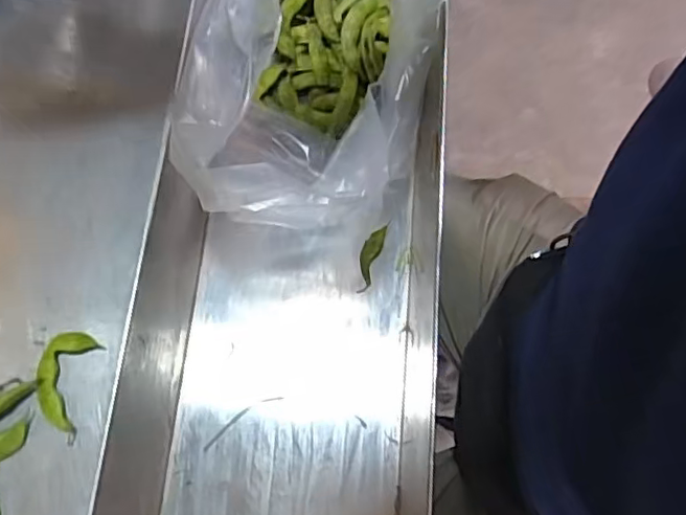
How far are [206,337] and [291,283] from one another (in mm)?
92

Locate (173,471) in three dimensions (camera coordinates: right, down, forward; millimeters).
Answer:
(-144, 181, 531)

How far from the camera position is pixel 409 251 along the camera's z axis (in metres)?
0.60

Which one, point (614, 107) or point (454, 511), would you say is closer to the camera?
point (454, 511)

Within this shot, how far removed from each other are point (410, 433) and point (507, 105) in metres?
0.92

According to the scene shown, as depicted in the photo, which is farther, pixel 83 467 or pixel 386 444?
pixel 386 444

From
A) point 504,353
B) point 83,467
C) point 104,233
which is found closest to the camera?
point 83,467

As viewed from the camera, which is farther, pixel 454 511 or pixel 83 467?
pixel 454 511

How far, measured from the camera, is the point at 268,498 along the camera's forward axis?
0.53 meters

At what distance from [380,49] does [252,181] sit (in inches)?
10.00

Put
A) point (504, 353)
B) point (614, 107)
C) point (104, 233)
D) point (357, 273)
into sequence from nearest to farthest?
point (104, 233) < point (504, 353) < point (357, 273) < point (614, 107)

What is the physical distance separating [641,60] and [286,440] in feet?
3.81

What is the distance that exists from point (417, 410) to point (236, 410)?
0.16 metres

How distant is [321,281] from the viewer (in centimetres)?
59.3

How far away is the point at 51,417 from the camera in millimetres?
393

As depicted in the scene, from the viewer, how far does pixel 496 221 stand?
0.64 metres

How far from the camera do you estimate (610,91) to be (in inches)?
50.57

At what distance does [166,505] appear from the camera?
1.718 feet

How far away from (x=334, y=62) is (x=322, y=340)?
0.28m

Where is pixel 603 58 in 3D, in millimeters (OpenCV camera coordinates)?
(556, -425, 1294)

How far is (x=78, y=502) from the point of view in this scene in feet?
1.27

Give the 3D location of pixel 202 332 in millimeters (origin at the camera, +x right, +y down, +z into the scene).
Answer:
(-129, 69, 574)

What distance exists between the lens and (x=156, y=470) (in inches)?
21.03
